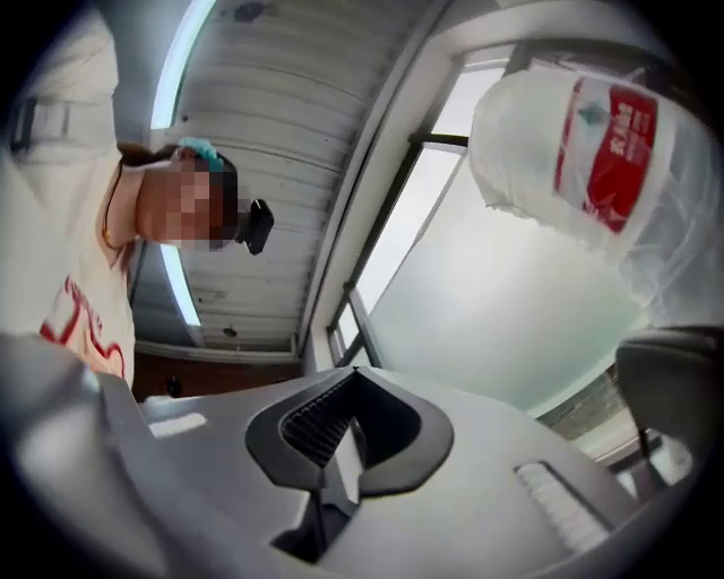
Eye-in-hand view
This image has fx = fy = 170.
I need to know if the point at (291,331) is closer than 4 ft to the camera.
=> no
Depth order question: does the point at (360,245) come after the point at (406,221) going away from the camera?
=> yes
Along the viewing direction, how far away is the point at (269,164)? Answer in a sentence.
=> The point at (269,164) has a depth from the camera of 4.0 ft.
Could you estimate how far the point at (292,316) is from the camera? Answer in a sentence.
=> The distance between the lens and the point at (292,316) is 8.4 ft.
